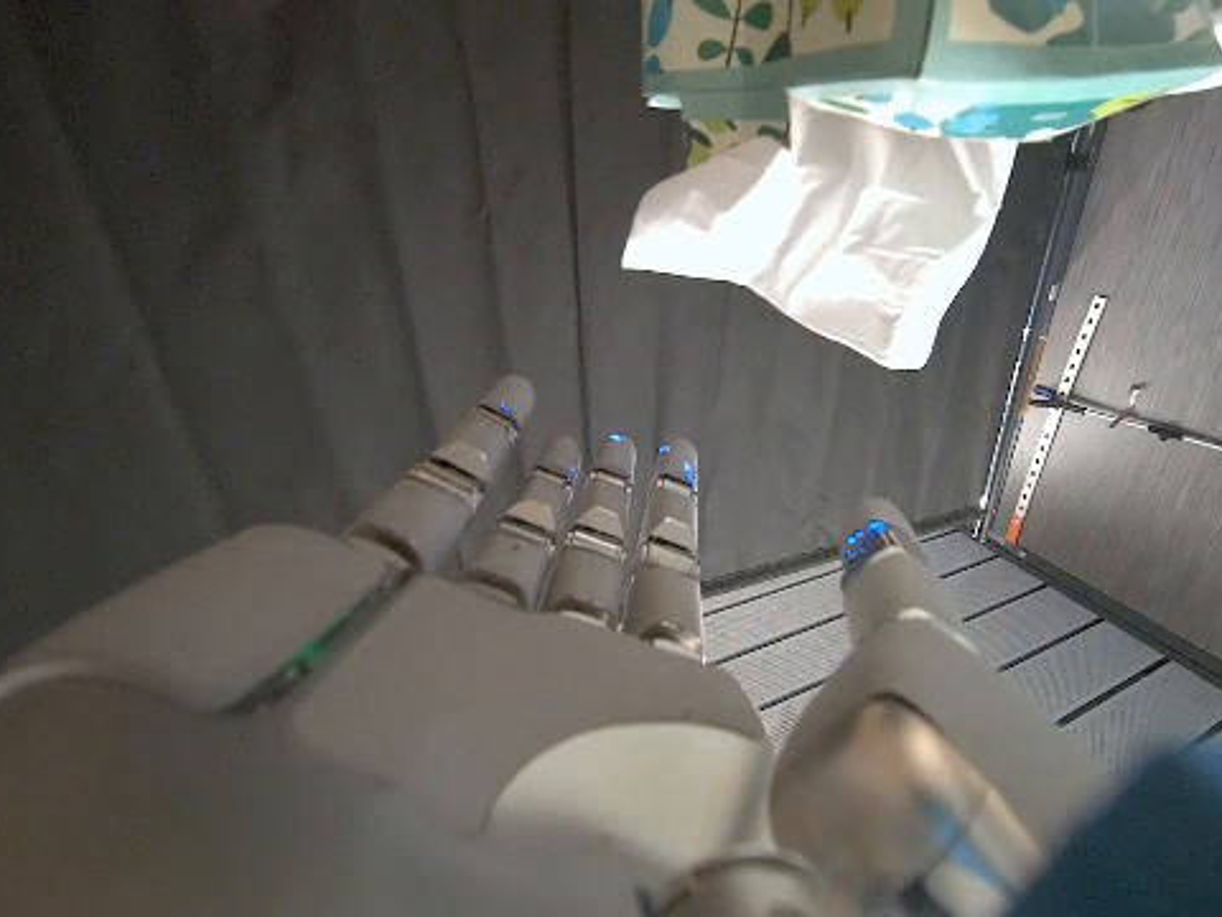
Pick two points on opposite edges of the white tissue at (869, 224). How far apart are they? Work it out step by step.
Physical size ≈ 7.7 cm
Edges: (705, 162), (974, 264)
Size in pixels = sqrt((974 - 705)^2 + (264 - 162)^2) = 288 px
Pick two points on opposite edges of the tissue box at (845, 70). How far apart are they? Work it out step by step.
Physical size ≈ 14.4 cm
Edges: (645, 70), (1215, 70)
Size in pixels = 1215 - 645 = 570 px
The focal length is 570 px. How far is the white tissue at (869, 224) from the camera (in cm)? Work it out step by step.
Depth = focal length * physical size / size in pixels = 570 * 7.7 / 288 = 15.2 cm
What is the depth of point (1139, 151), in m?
1.470
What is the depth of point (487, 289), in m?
0.571
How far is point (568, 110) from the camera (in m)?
0.545
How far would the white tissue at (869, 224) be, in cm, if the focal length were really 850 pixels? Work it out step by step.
Depth = focal length * physical size / size in pixels = 850 * 7.7 / 288 = 22.7 cm
